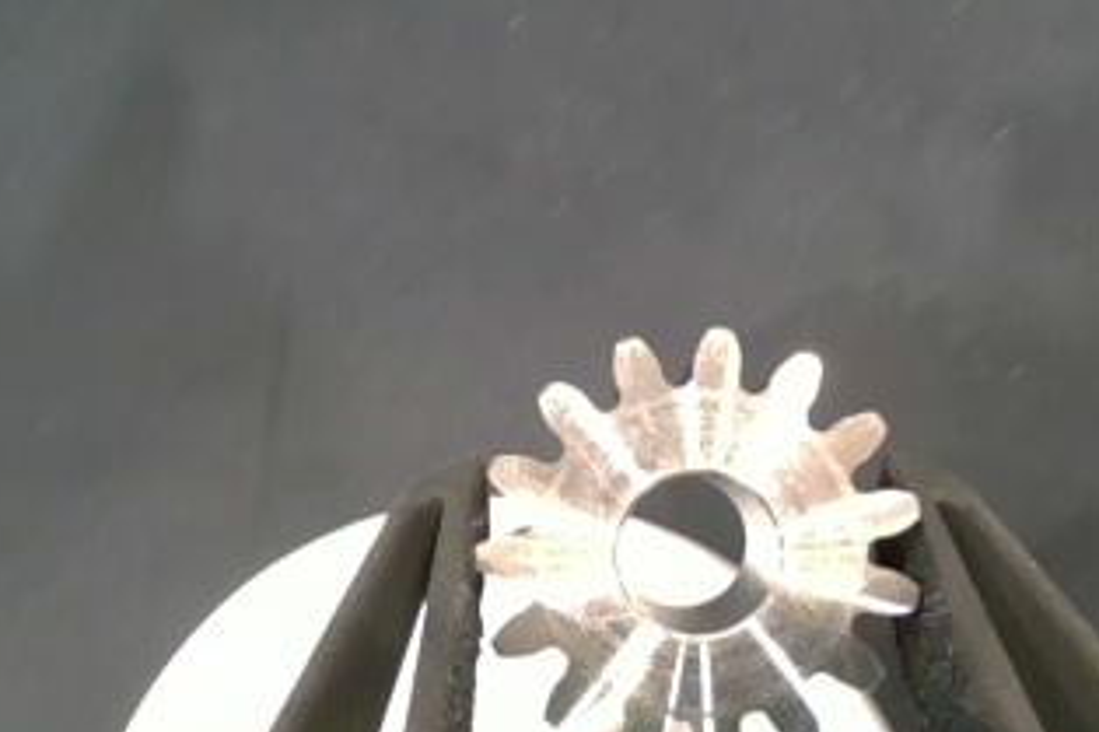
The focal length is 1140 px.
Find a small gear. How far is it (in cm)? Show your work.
Pixel: (712, 660)
Edges: (692, 725), (707, 330)
Span in pixels = sqrt((707 - 692)**2 + (725 - 330)**2) = 395 px
Physical span ~ 3.7 cm
Distance from the camera = focal length * physical span / span in pixels = 1140 * 3.7 / 395 = 10.7 cm
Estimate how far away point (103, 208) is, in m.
0.19
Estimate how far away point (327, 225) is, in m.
0.19
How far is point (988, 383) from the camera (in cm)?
17.6
